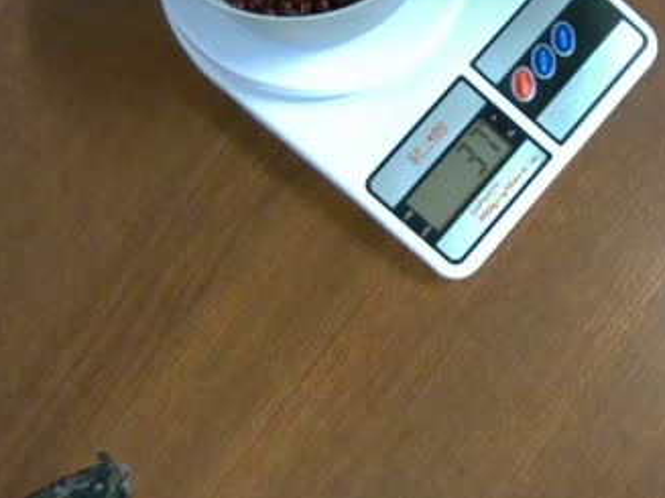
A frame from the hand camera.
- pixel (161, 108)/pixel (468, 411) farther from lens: pixel (161, 108)
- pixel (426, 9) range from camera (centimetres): 28.9
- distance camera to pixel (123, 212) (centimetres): 33.4
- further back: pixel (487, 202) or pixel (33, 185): pixel (33, 185)
